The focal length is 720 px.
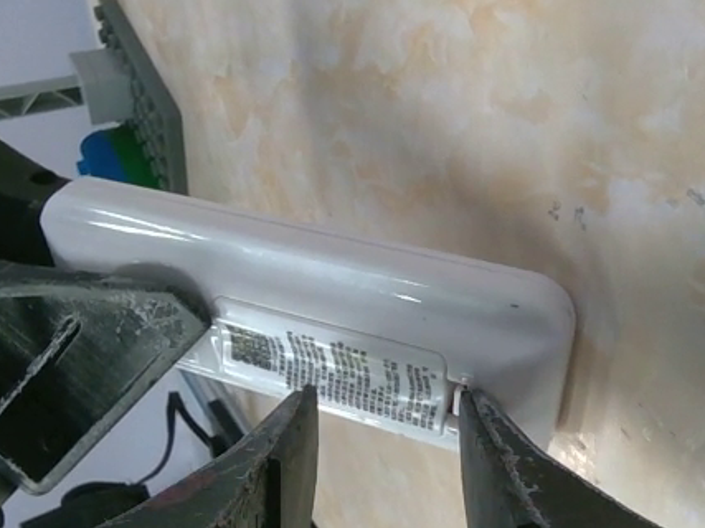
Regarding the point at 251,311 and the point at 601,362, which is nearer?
the point at 601,362

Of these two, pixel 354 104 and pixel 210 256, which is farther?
pixel 354 104

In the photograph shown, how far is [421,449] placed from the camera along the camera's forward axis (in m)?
0.240

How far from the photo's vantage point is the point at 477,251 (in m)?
0.173

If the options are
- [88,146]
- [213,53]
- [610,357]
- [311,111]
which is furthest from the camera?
[88,146]

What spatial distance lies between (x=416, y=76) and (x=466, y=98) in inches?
0.80

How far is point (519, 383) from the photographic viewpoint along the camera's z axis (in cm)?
14.5

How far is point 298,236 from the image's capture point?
0.159 metres

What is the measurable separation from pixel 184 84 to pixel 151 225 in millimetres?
232

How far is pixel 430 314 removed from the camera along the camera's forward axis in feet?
0.479

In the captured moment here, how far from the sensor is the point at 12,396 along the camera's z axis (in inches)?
7.54

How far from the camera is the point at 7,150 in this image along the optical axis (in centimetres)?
22.6

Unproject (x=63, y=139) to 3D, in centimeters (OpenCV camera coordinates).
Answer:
(-24.9, -10.7, 64.7)

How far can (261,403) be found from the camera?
0.450m

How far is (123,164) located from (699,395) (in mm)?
408

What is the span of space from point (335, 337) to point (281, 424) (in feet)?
0.139

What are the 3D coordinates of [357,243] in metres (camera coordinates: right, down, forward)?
(0.001, -0.004, 0.158)

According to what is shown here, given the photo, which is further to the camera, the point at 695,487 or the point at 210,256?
the point at 210,256

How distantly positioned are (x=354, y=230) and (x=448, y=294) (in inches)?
3.82

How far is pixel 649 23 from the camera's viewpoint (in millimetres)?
110

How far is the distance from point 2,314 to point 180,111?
0.242m

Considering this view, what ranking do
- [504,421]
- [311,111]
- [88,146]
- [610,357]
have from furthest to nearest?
[88,146]
[311,111]
[610,357]
[504,421]

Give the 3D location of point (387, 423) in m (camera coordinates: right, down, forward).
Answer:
(0.008, 0.037, 0.163)
